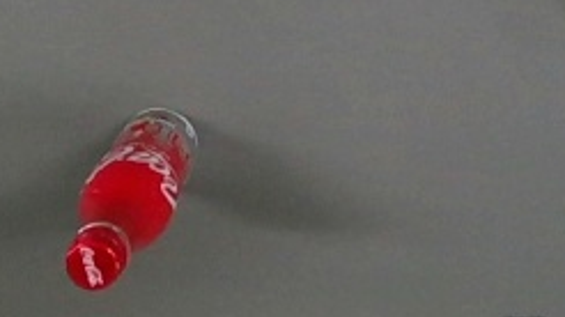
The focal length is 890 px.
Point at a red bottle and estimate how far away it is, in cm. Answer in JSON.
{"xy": [132, 191], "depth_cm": 47.9}
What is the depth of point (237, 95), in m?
0.602
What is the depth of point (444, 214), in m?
0.615
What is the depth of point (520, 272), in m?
0.622
